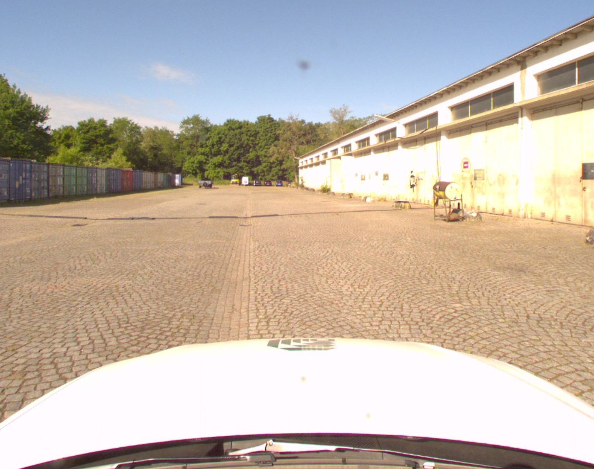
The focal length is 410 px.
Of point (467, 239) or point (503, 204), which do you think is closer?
point (467, 239)

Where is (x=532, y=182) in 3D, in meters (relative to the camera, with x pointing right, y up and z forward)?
(7.98, 1.75, 13.94)

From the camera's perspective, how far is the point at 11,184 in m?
24.2

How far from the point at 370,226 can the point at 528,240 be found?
4.63 metres

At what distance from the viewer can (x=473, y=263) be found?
24.2 ft

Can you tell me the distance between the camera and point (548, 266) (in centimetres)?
691

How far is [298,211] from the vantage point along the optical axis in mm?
20297

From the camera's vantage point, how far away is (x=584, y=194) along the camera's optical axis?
11.8 meters

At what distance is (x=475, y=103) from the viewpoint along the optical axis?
17114 millimetres

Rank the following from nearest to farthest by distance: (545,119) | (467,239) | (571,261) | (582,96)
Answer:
(571,261)
(467,239)
(582,96)
(545,119)

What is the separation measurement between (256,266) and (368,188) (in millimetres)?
27062

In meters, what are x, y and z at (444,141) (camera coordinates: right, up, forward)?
(7.18, 4.46, 19.72)

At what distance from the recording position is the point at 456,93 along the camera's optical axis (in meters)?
18.3

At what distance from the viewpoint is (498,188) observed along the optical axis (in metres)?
15.8

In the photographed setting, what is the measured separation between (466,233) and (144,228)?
9670 mm

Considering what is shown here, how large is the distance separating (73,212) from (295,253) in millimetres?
15336

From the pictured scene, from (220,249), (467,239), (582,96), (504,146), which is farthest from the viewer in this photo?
(504,146)

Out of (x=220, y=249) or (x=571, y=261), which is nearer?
(x=571, y=261)

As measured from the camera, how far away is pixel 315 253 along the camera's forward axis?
8.80 m

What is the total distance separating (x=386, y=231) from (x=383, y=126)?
738 inches

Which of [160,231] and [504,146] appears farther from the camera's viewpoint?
[504,146]

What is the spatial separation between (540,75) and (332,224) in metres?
8.44

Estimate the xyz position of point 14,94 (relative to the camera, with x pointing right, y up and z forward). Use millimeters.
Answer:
(-39812, 19416, 56291)
